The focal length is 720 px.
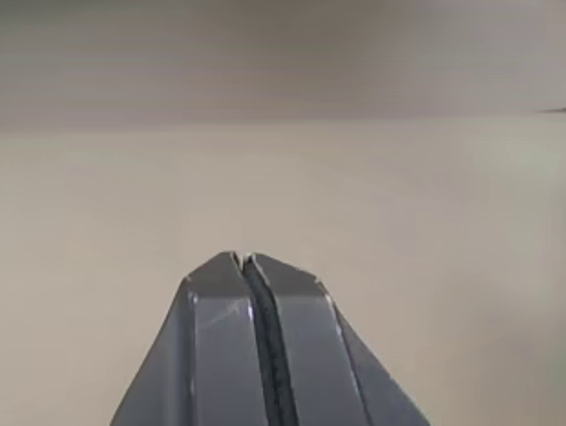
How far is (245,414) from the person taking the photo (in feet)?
0.208

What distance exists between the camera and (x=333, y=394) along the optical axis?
0.068 m

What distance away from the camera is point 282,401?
6.6cm

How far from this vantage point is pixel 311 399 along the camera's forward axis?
67 mm

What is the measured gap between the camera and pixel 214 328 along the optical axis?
7.2 cm

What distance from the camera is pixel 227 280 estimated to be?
8.3 cm
